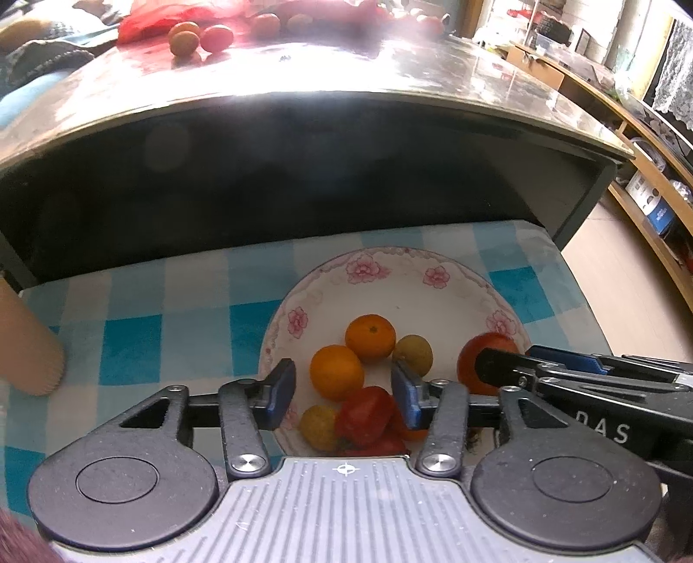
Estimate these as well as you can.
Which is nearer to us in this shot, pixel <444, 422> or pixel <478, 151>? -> Pixel <444, 422>.
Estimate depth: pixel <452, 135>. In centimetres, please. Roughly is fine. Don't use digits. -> Twenty centimetres.
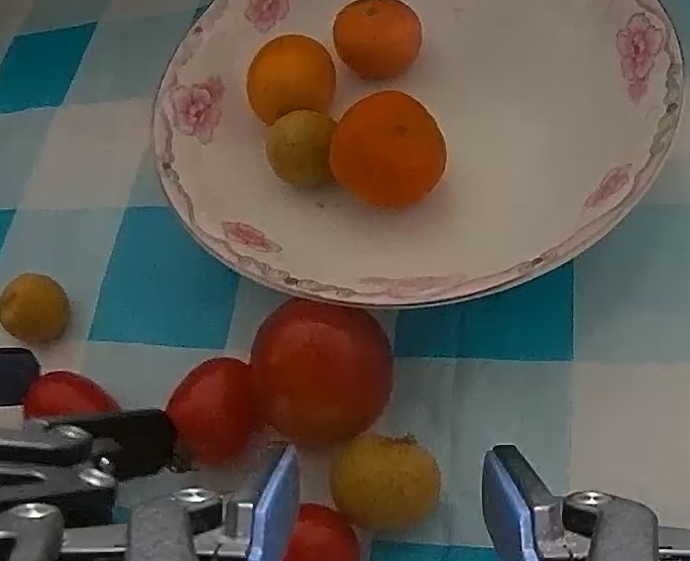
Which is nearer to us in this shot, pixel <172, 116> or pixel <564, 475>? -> Pixel <564, 475>.
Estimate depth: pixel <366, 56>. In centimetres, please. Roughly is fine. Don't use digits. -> Twenty-six centimetres.
